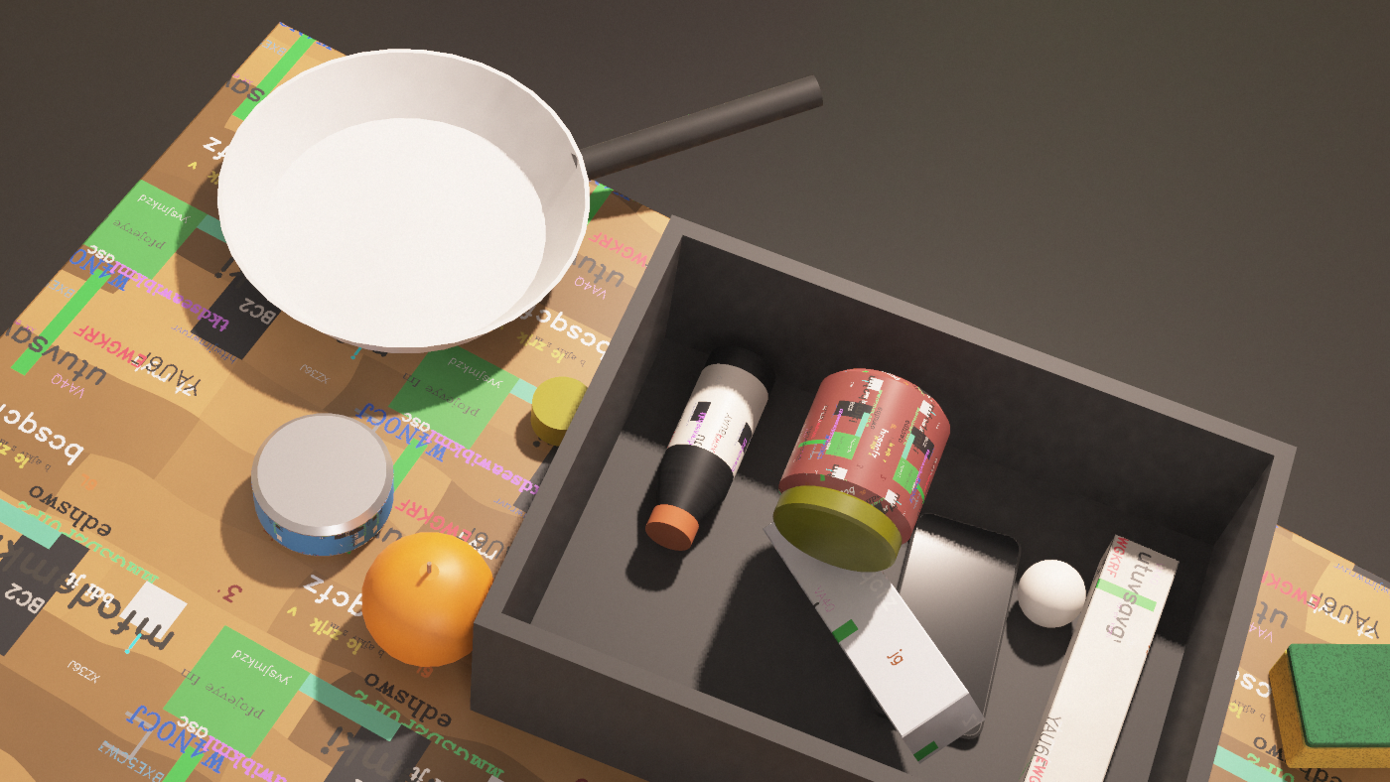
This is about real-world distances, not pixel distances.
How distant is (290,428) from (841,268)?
115.7 centimetres

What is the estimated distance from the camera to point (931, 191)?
8.089ft

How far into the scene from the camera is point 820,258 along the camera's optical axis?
7.876 feet

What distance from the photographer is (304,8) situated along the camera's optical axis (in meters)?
2.508

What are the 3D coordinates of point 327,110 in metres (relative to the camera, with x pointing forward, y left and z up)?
(1.473, 0.249, 0.190)

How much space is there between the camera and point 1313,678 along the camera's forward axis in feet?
4.278

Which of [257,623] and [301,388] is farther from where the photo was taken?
[301,388]

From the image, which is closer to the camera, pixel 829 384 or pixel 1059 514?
pixel 829 384

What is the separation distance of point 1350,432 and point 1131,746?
1.150 metres

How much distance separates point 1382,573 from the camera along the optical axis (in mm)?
2267

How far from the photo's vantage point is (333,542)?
4.276ft

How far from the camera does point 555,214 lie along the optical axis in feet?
4.767

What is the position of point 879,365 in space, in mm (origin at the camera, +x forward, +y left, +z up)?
(1362, -115, 16)

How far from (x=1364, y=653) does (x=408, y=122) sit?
0.715m

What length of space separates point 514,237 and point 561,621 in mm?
283

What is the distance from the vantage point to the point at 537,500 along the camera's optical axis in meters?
1.221

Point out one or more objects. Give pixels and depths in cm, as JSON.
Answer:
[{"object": "can", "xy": [323, 484], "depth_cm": 130.7}, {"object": "jar", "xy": [861, 469], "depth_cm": 122.6}]

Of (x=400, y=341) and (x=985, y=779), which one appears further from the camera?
(x=400, y=341)
